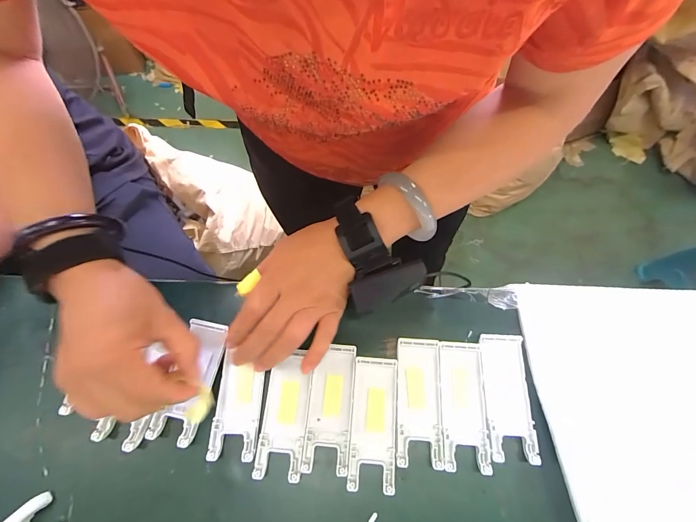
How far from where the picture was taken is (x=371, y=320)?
342 mm

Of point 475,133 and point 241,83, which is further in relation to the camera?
point 475,133

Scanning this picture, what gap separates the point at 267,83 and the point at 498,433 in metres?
0.34

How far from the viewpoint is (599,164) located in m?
1.36

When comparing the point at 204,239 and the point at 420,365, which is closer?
the point at 420,365

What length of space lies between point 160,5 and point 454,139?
0.721 ft

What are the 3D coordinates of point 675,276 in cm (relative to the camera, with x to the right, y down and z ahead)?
(97.6, 4.7, 103.1)

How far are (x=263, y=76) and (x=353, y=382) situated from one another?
0.854 feet

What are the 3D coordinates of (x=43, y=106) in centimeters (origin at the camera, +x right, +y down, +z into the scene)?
(-24.5, -12.4, 27.7)

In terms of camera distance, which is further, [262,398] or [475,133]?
[262,398]

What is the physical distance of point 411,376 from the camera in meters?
0.32

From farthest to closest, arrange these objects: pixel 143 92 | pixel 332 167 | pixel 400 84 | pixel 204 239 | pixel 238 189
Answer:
pixel 143 92, pixel 238 189, pixel 204 239, pixel 332 167, pixel 400 84

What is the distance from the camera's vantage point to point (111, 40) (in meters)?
1.51

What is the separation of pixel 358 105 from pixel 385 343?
216 millimetres

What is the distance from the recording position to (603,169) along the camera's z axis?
134.8cm

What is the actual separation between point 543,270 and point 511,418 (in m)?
0.95

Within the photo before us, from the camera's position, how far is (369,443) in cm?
30.0

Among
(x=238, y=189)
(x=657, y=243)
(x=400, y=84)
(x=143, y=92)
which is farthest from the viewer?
(x=143, y=92)

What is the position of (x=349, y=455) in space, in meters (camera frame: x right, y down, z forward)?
(0.001, 0.166, 0.294)

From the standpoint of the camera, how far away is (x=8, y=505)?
28.1 centimetres

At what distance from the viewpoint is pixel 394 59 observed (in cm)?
20.4

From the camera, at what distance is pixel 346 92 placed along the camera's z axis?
220mm

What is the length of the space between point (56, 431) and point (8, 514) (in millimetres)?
61
